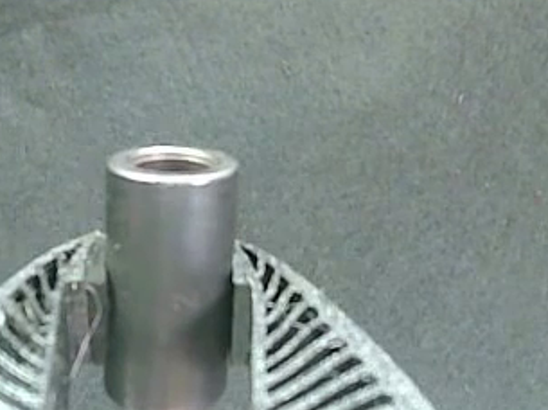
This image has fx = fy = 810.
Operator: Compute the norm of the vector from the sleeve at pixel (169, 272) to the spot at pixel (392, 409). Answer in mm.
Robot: 39 mm.
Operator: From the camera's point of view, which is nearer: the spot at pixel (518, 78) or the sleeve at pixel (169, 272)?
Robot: The sleeve at pixel (169, 272).
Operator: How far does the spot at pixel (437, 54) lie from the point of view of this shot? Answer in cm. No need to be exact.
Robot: 31 cm.
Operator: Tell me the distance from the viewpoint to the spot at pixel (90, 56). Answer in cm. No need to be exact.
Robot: 27 cm.
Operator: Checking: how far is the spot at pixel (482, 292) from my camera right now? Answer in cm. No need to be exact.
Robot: 28 cm.
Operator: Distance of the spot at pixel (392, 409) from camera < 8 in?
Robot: Yes.
